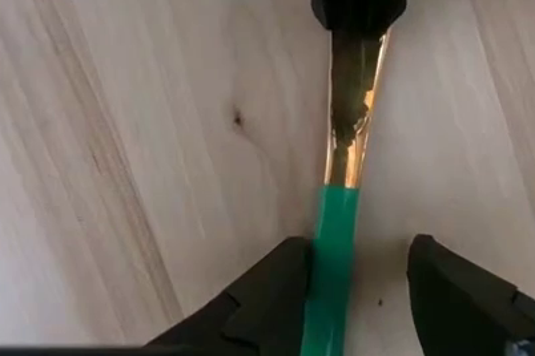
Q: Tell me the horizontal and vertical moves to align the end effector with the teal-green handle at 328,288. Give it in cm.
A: 0.9 cm to the left / 0.6 cm down
